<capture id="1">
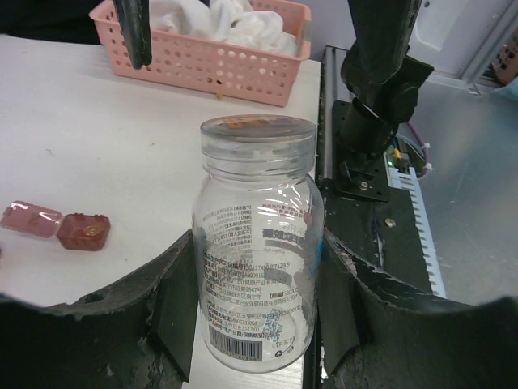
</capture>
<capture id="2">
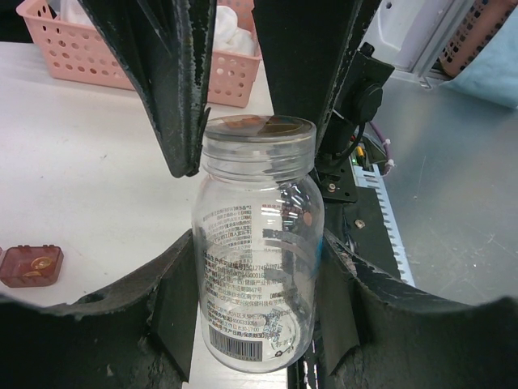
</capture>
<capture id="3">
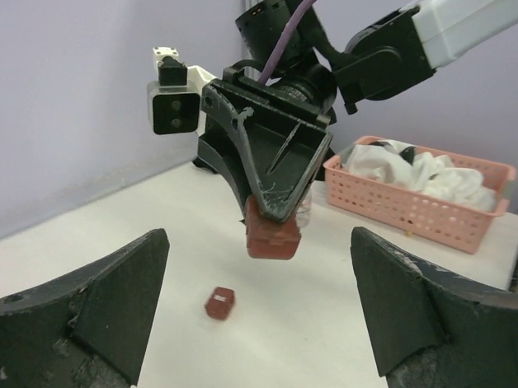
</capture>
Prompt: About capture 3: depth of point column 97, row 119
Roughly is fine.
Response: approximately 67 cm

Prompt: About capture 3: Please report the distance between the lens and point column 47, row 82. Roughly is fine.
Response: approximately 58 cm

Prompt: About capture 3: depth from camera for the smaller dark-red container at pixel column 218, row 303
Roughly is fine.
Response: approximately 41 cm

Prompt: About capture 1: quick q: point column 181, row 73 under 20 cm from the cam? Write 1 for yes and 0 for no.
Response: 0

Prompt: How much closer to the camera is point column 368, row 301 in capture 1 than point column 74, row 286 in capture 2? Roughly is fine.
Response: 18 cm

